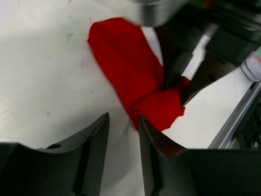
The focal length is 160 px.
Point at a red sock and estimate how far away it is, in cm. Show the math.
Pixel: (130, 69)
Edges: (112, 18), (173, 122)
Size in pixels = √((173 − 112)² + (122 − 18)²) = 121 px
Physical size ≈ 13.4 cm
Distance from the camera = focal length × physical size ÷ size in pixels = 160 × 13.4 ÷ 121 = 17.7 cm
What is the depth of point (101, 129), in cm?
10.9
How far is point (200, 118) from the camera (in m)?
0.242
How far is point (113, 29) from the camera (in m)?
0.178
